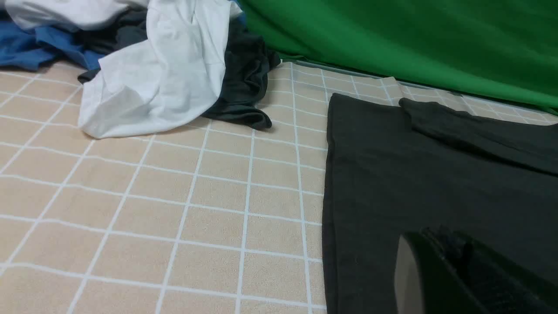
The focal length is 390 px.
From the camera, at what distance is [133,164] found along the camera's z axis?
0.350 meters

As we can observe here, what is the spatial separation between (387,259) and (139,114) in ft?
0.895

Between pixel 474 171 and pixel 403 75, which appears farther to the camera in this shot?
pixel 403 75

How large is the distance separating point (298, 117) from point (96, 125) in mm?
225

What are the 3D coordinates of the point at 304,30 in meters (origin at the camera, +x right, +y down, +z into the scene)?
(0.037, -0.202, 0.607)

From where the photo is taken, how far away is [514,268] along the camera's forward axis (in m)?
0.091

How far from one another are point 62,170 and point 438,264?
0.319 meters

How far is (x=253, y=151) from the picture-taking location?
0.403 meters

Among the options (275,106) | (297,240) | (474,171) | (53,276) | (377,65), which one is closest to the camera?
(53,276)

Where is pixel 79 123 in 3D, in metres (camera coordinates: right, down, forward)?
(-0.195, -0.037, 0.384)

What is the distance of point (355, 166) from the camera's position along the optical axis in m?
0.408

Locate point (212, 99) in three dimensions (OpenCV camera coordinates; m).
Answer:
(-0.074, -0.068, 0.431)

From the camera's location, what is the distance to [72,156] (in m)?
0.343

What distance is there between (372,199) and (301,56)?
34.1 centimetres

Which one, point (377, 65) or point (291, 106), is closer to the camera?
point (291, 106)

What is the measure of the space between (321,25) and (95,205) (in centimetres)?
43.7

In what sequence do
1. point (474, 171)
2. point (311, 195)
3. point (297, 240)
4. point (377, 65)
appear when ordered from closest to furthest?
point (297, 240), point (311, 195), point (474, 171), point (377, 65)

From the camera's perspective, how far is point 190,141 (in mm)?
396

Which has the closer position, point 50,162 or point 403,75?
point 50,162

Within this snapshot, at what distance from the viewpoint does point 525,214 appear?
0.370 meters

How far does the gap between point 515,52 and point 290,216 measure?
0.517 m

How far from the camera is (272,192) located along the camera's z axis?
1.159 ft

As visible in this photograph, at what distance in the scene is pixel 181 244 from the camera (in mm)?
287
